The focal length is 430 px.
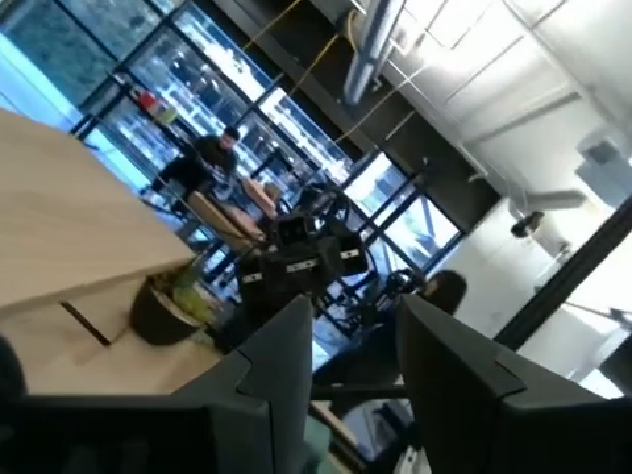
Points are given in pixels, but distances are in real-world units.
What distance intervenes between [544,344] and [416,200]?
1.719m

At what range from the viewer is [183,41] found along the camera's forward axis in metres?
4.518

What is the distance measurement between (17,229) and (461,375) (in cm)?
25.8

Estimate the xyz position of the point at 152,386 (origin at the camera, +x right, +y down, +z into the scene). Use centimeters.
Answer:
(-19.3, 17.6, 49.9)

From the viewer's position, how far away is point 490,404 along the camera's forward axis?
0.197 ft

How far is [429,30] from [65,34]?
148.80 inches

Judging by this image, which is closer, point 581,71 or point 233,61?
point 581,71

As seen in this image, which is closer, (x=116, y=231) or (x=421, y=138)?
(x=116, y=231)

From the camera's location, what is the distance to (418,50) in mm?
3677

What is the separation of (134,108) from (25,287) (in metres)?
4.783

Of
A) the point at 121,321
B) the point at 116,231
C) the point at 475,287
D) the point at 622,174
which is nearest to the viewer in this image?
the point at 116,231

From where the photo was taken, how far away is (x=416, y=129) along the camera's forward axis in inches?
171.71

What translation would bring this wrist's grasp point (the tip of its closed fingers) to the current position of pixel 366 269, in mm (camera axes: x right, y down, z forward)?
(66, 29, 535)

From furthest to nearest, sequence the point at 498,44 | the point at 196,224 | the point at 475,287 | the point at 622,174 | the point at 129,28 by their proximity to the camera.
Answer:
the point at 129,28 → the point at 475,287 → the point at 498,44 → the point at 622,174 → the point at 196,224

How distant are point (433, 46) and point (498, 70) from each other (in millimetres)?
619

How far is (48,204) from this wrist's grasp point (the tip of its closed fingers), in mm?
274

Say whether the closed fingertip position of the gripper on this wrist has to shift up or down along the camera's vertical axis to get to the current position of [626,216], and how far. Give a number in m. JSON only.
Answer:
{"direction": "up", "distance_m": 0.055}

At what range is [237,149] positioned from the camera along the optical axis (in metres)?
4.327

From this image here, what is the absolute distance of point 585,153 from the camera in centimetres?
260.7

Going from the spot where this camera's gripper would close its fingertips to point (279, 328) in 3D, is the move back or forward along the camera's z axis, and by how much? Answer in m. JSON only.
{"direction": "back", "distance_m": 0.027}

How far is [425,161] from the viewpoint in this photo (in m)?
4.324

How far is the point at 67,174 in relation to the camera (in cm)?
37.3

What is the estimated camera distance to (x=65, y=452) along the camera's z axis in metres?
0.035

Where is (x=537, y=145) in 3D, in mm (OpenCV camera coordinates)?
(1764, -727, 3366)

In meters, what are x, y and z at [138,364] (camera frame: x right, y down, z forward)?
(-0.215, 0.155, 0.515)

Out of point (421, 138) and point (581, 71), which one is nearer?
point (581, 71)

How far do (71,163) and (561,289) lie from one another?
75.5 centimetres
